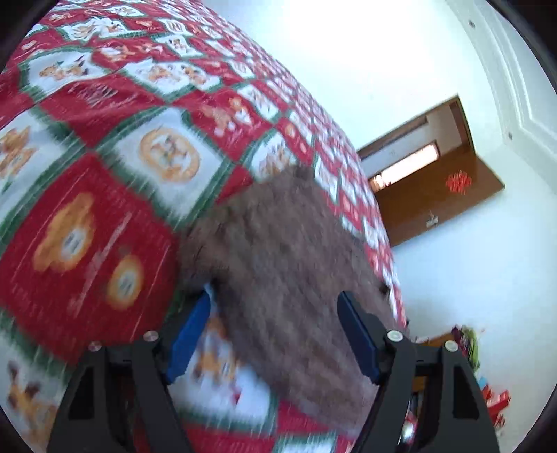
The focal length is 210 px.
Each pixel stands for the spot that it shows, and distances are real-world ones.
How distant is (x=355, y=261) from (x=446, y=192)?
2.450 metres

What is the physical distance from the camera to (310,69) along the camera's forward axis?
1.539 metres

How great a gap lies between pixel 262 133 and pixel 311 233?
0.493 ft

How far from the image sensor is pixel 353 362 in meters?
0.189

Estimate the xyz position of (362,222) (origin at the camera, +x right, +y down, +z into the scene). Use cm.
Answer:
(20.7, -3.6, 46.0)

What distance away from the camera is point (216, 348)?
0.102 meters

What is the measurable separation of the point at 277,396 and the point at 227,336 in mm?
59

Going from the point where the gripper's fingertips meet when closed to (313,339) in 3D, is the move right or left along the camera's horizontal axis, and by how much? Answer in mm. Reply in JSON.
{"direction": "right", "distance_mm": 35}

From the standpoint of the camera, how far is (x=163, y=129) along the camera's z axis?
133 millimetres

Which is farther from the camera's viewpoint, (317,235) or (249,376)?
(317,235)

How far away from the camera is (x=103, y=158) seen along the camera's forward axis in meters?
0.089

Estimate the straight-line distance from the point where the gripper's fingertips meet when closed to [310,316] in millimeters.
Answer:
61

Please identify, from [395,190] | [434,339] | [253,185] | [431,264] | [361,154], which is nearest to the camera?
[253,185]

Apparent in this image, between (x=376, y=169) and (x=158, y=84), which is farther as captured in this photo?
(x=376, y=169)

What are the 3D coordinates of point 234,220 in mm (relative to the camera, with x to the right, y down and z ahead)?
(-25, -12, 143)

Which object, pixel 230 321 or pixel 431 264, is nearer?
pixel 230 321

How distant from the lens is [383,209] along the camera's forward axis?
7.976 feet

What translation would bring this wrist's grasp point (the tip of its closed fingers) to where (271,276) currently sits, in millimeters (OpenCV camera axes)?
(-1, -7, 23)

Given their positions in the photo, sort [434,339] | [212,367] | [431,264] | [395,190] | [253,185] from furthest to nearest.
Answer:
[395,190], [431,264], [434,339], [253,185], [212,367]

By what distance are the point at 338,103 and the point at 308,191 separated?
2093 mm

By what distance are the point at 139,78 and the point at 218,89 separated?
12.0cm

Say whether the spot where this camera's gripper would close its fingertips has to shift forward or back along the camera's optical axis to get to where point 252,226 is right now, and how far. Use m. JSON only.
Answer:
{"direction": "forward", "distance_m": 0.024}

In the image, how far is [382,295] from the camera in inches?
12.56

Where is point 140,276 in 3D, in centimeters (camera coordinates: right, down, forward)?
(-6.3, 1.9, 8.8)

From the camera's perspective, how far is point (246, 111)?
0.255 m

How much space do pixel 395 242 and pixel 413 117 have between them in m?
1.431

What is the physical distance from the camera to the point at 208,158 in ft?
0.526
